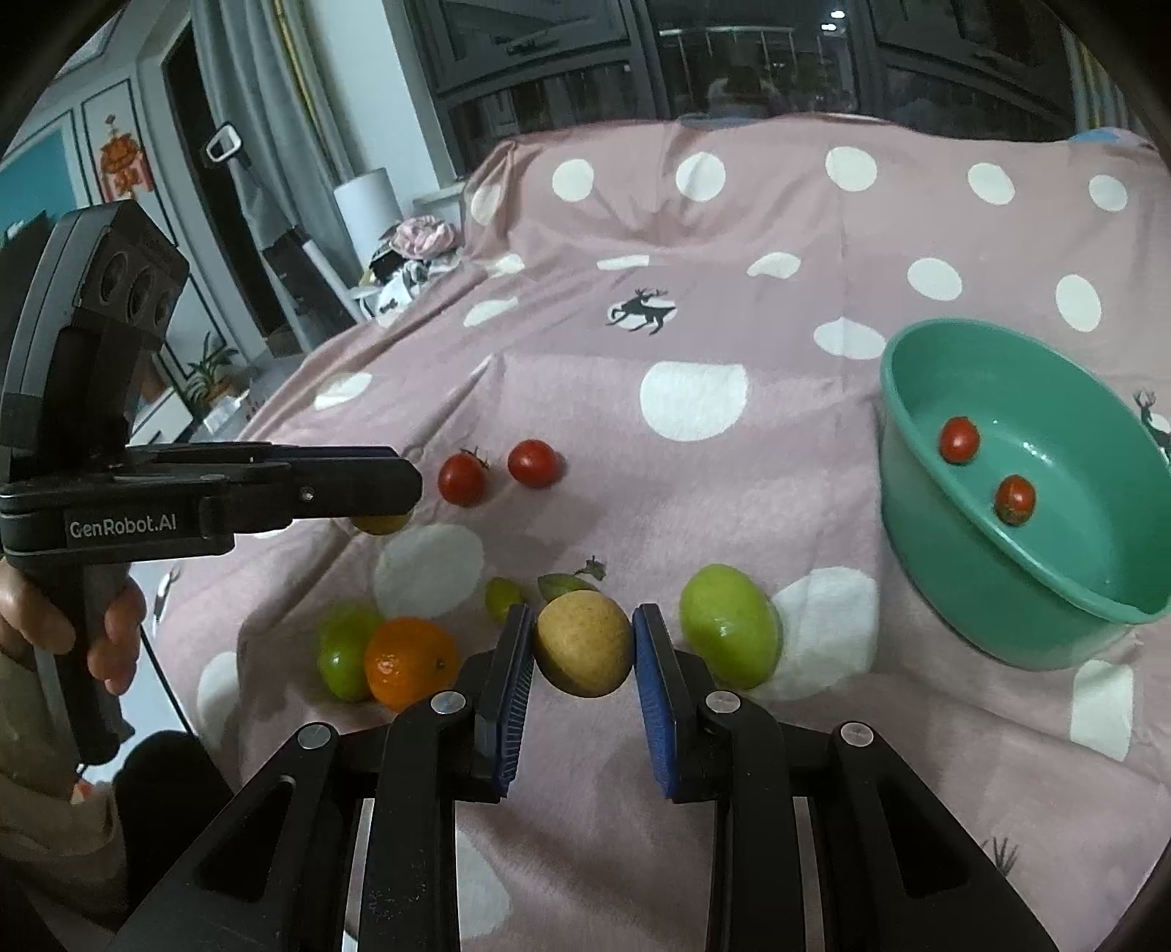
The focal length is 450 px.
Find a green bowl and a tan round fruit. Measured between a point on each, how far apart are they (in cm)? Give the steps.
Green bowl: pixel (951, 564), depth ≈ 12.9 cm
Tan round fruit: pixel (582, 645), depth ≈ 10.5 cm
Difference in the image plane ≈ 14.2 cm
Depth difference = 12.9 - 10.5 = 2.4 cm
Straight-line distance = √(difference in the image plane² + depth difference²) = √(14.2² + 2.4²) = 14.4 cm
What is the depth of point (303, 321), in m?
1.217
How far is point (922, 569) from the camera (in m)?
0.151
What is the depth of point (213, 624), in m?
0.234
